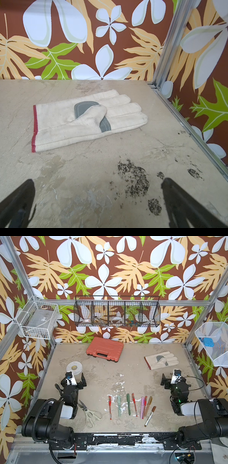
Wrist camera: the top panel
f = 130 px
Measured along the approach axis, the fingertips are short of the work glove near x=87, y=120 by 17.3 cm.
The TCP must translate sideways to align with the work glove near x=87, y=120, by 1.8 cm to the left.
